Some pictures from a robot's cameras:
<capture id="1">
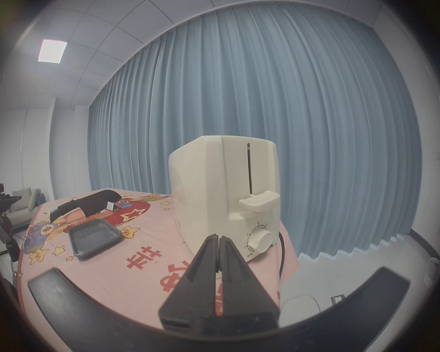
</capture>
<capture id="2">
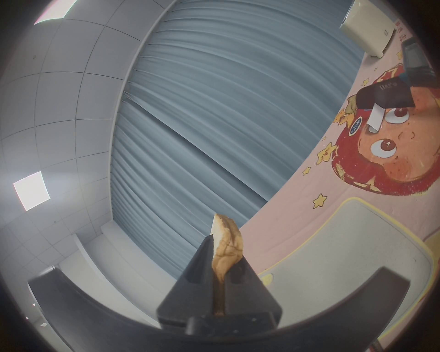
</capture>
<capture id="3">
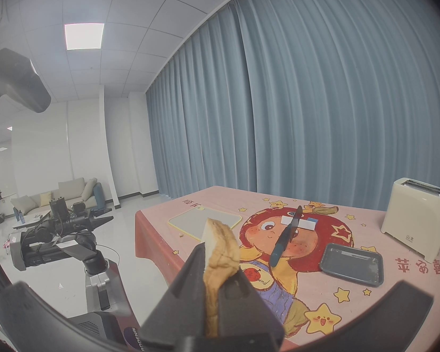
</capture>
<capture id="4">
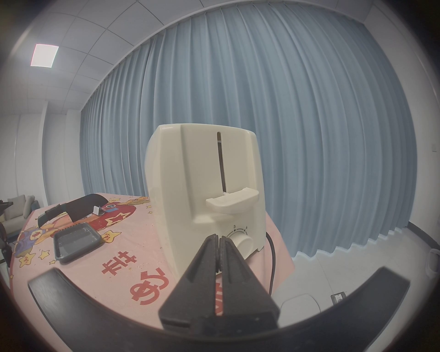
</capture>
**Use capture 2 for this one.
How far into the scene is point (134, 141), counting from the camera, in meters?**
1.331 metres

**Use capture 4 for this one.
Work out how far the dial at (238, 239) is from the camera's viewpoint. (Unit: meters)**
0.102 metres

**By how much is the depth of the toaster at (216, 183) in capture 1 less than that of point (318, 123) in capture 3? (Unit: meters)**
0.731 metres

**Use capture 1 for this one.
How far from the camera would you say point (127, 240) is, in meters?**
0.173 metres

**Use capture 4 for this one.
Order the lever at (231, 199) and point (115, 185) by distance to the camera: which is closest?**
The lever at (231, 199)

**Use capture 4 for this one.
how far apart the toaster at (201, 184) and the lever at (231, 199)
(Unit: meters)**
0.028 metres

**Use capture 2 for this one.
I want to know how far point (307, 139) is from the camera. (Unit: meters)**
0.727 metres

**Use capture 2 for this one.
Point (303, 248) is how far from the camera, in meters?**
0.155 metres

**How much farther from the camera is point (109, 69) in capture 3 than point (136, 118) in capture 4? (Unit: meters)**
0.700 metres

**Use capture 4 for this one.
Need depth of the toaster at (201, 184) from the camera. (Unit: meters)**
0.097 metres

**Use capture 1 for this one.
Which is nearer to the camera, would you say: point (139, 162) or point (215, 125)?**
Point (215, 125)

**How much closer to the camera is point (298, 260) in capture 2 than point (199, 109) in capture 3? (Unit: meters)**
1.584 metres

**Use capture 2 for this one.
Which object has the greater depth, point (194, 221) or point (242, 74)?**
Point (194, 221)

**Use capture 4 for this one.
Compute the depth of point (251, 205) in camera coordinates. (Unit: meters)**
0.099 metres

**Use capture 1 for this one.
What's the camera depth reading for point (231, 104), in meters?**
0.845 metres

